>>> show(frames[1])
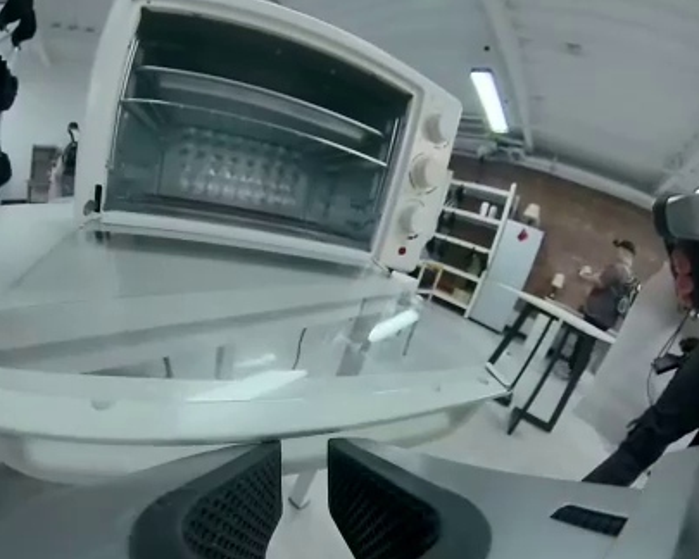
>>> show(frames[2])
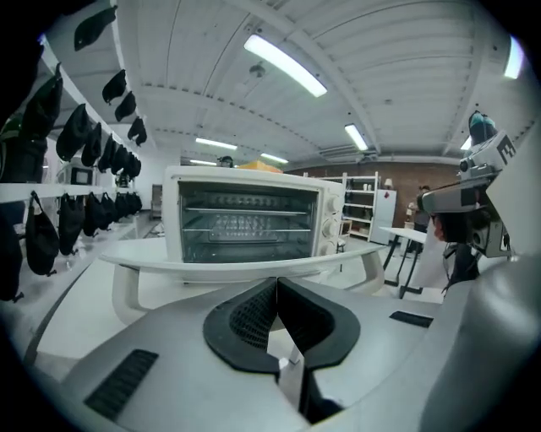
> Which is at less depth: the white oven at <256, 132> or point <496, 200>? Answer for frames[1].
the white oven at <256, 132>
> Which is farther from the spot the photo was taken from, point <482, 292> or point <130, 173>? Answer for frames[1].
point <482, 292>
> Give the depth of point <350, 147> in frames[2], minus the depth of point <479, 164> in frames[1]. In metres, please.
-0.85 meters
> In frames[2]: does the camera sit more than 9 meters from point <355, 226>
no
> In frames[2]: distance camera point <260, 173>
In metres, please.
0.25 meters
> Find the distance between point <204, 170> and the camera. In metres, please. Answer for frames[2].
0.22 meters
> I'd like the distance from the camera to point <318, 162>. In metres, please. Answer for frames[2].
4.56 meters
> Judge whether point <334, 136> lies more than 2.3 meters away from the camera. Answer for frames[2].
yes
